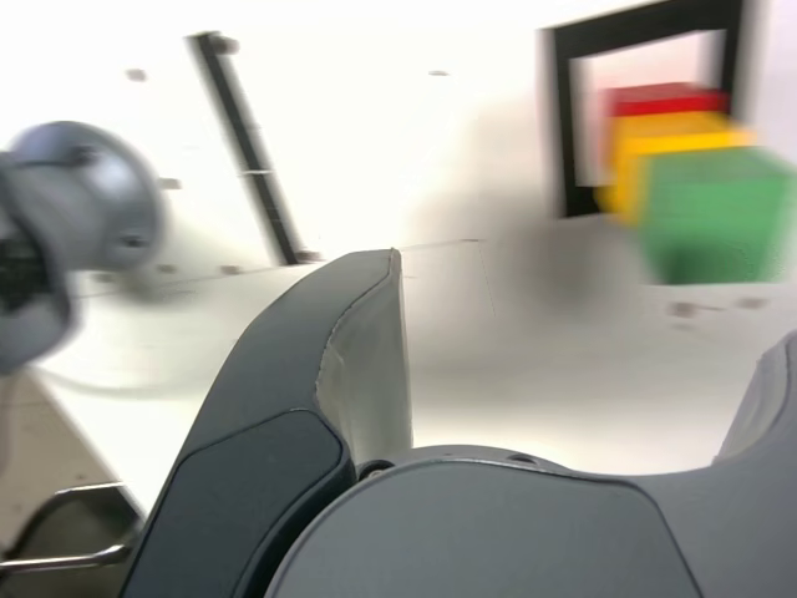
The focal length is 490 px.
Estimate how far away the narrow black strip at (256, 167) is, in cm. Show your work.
Actual span ≈ 14.8 cm
Edges: (202, 34), (295, 264)
Apparent span = √((295 − 202)² + (264 − 34)²) = 248 px
Depth = focal length × actual span ÷ apparent span = 490 × 14.8 ÷ 248 = 29.2 cm
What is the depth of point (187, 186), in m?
0.32
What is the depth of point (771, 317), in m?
0.31
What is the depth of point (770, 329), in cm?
31.8
